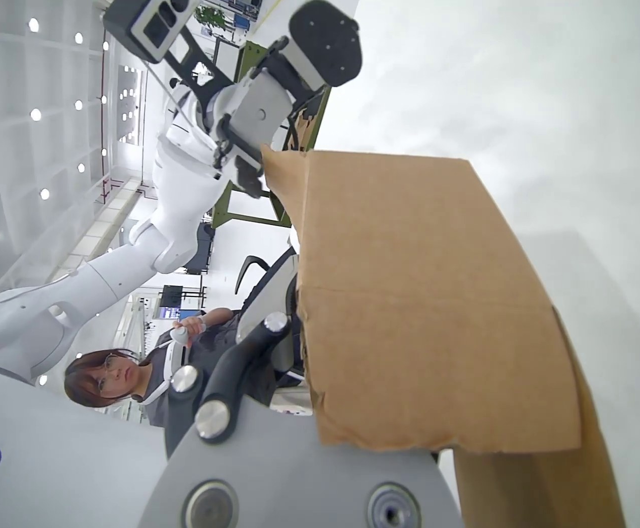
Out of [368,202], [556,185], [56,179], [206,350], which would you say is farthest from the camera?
[56,179]

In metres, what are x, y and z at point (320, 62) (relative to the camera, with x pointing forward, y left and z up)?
(0.160, 0.000, 0.147)

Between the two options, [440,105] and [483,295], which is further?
[440,105]

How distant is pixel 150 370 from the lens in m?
0.818

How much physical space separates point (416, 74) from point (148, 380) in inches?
43.83

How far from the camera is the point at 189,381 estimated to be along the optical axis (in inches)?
2.66

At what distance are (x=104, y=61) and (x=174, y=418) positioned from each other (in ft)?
26.626

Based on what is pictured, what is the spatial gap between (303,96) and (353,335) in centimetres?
20.3

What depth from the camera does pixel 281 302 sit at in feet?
0.309

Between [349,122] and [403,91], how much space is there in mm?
133

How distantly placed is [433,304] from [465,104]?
0.988 ft

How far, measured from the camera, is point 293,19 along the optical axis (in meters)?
0.137

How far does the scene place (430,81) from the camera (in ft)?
0.950

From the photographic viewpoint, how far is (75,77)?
4.004 m

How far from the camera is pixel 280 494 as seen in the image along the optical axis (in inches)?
1.83

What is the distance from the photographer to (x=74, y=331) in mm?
370

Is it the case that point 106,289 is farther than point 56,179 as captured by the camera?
No

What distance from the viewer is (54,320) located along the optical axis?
1.120ft

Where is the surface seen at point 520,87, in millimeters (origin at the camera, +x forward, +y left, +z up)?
(206, -196, 170)

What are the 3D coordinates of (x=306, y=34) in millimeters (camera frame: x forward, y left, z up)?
(144, 9, 154)

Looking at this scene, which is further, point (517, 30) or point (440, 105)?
point (440, 105)

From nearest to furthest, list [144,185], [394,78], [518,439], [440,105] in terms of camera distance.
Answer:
[518,439] → [440,105] → [394,78] → [144,185]

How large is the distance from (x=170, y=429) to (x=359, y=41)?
0.732ft
